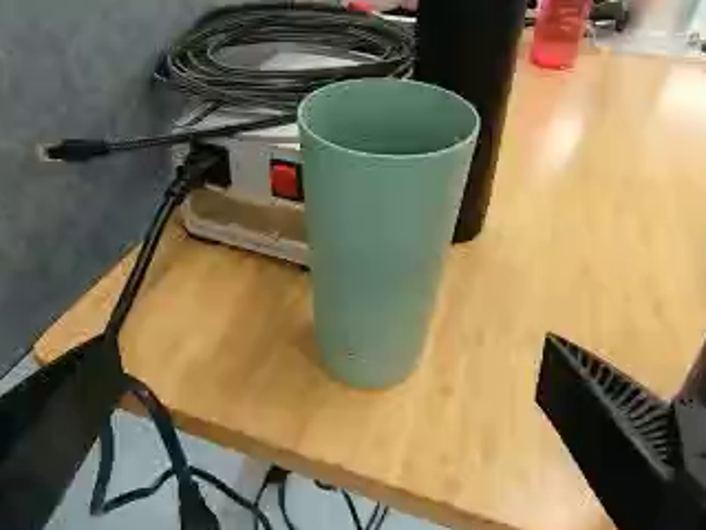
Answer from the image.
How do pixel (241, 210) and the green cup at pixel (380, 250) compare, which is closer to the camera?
The green cup at pixel (380, 250).
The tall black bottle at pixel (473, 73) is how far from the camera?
0.353 m.
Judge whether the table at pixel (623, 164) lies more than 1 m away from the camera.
Nope.
